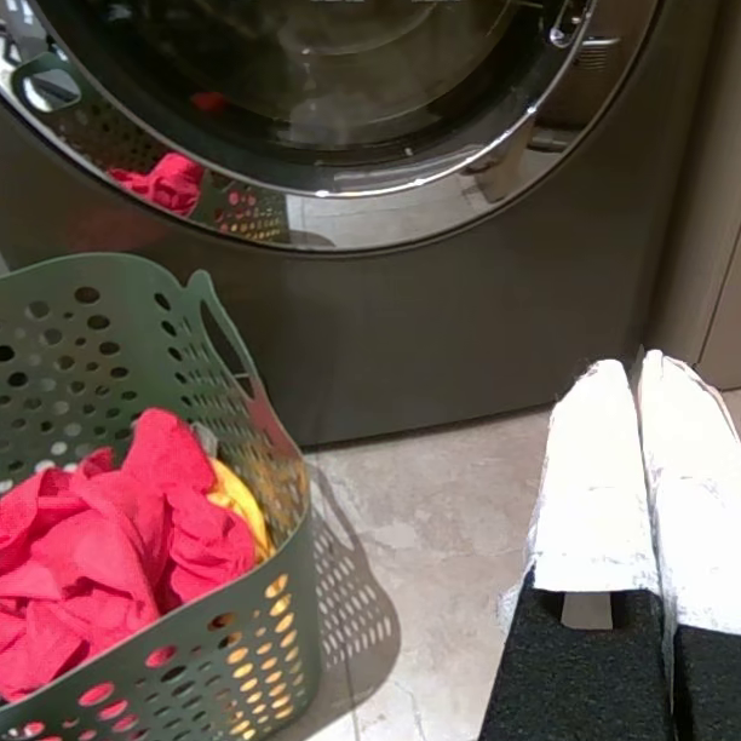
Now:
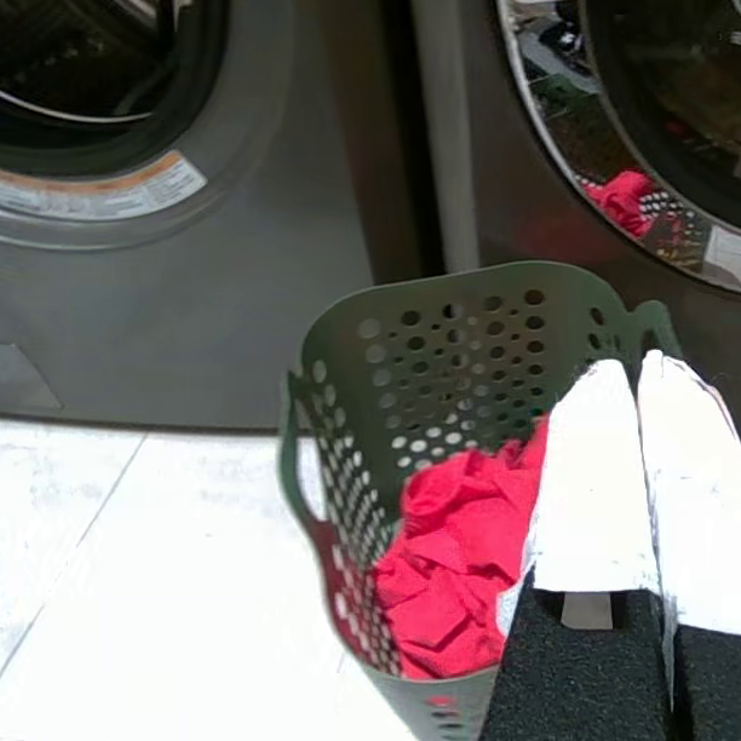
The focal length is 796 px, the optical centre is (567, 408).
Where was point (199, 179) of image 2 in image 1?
out of view
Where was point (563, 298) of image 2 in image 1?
[120, 290]
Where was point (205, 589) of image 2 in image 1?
out of view
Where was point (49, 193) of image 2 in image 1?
out of view
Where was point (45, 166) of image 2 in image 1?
out of view
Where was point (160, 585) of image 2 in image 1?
out of view
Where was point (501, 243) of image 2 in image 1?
[29, 243]
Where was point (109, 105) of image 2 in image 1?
out of view
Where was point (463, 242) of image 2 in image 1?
out of view
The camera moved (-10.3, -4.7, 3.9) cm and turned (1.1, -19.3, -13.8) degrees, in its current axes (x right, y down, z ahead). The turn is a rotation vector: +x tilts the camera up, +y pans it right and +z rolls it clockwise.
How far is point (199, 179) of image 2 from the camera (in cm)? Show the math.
In image 1: out of view, so can't triangulate
Depth by eye ≈ 72.8 cm
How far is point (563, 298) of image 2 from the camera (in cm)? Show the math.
In image 1: (120, 290)
Lens distortion: small
Corrected for the turn = (120, 290) rotated by (-1.1, 19.3, 13.8) degrees = (458, 256)
Shift in x = 458 - 563 = -105 px
Pixels from centre = 458 - 567 = -109 px
Depth = (focal length * move right - pixels from centre * move ahead) / shift = (796 * (-10.3) - (-109) * 3.9) / (-105) = (-8198.8 - (-425.1)) / (-105) = -7773.7 / (-105) = 74.0 cm
